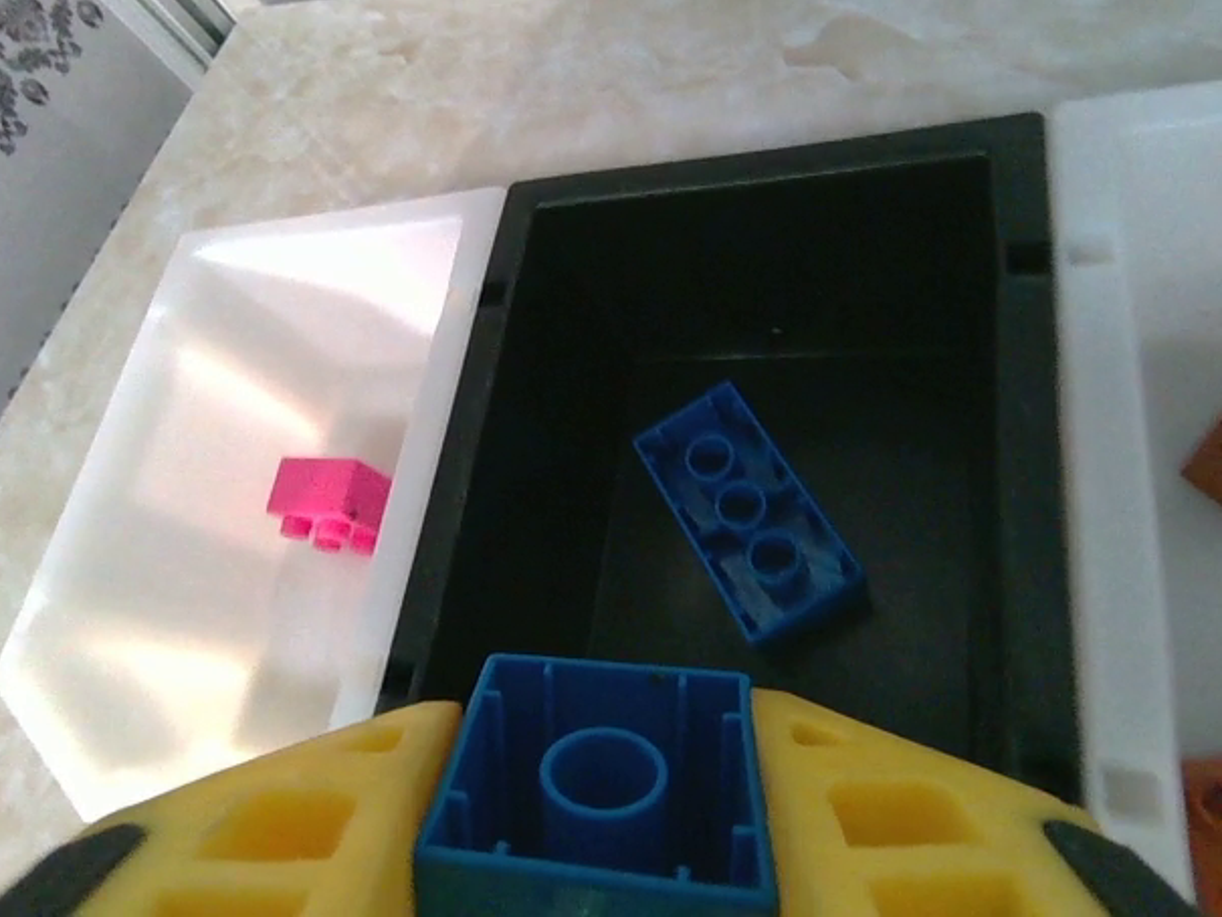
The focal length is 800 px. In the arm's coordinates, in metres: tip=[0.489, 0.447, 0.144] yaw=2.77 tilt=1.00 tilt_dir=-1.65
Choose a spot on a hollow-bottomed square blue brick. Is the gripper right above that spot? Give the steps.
Hollow-bottomed square blue brick: at (596, 756)
Going straight down, the gripper lands at: (581, 740)
Offset right in the picture ≈ 0.002 m
Offset up in the picture ≈ -0.002 m
Picture right, in the arm's axes = (cos(yaw), sin(yaw)) = (cos(2.77), sin(2.77)) = (-0.932, 0.363)
Picture up, in the arm's axes = (-sin(yaw), cos(yaw)) = (-0.363, -0.932)
Move = offset right · picture right + offset up · picture up = 0.002 · (-0.932, 0.363) + (-0.002) · (-0.363, -0.932) = (-0.001, 0.003) m
Target = tip + move = (0.489, 0.447) + (-0.001, 0.003) = (0.488, 0.450) m
Length of the move = √((-0.001)² + 0.003²) = 0.003 m
Lined up (within 0.02 m)? 0.003 < 0.02, so yes
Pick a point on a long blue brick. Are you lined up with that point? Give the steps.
Long blue brick: at (748, 514)
Going straight down, the gripper lands at: (581, 740)
Offset right in the picture ≈ 0.003 m
Offset up in the picture ≈ 0.066 m
Picture right, in the arm's axes = (cos(yaw), sin(yaw)) = (cos(2.77), sin(2.77)) = (-0.932, 0.363)
Picture up, in the arm's axes = (-sin(yaw), cos(yaw)) = (-0.363, -0.932)
Move = offset right · picture right + offset up · picture up = 0.003 · (-0.932, 0.363) + 0.066 · (-0.363, -0.932) = (-0.027, -0.060) m
Target = tip + move = (0.489, 0.447) + (-0.027, -0.060) = (0.462, 0.387) m
Length of the move = √((-0.027)² + (-0.060)²) = 0.066 m
Lined up (within 0.02 m)? 0.066 ≥ 0.02, so no
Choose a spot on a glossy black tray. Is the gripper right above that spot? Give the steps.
Glossy black tray: at (596, 312)
Going straight down, the gripper lands at: (581, 740)
Offset right in the picture ≈ -0.027 m
Offset up in the picture ≈ 0.122 m
Picture right, in the arm's axes = (cos(yaw), sin(yaw)) = (cos(2.77), sin(2.77)) = (-0.932, 0.363)
Picture up, in the arm's axes = (-sin(yaw), cos(yaw)) = (-0.363, -0.932)
Move = offset right · picture right + offset up · picture up = -0.027 · (-0.932, 0.363) + 0.122 · (-0.363, -0.932) = (-0.019, -0.124) m
Target = tip + move = (0.489, 0.447) + (-0.019, -0.124) = (0.470, 0.323) m
Length of the move = √((-0.019)² + (-0.124)²) = 0.125 m
Lined up (within 0.02 m)? 0.125 ≥ 0.02, so no
